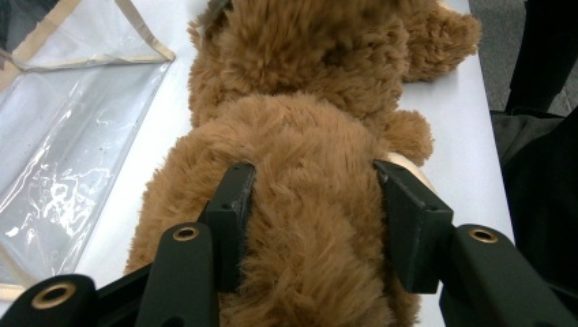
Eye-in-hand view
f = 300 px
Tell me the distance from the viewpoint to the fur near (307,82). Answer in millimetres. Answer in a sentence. From the viewpoint of this photo, the fur near (307,82) is 146 mm away.
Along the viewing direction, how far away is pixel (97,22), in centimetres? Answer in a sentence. Seen from the camera, pixel (97,22) lies at a depth of 37.9 cm.
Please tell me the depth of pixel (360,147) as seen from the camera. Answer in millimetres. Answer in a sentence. The camera is separated from pixel (360,147) by 106 mm.
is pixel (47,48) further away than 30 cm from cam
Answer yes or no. Yes
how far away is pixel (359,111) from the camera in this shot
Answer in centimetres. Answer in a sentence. Pixel (359,111) appears at a camera distance of 15.5 cm.
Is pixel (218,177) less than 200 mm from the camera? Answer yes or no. Yes
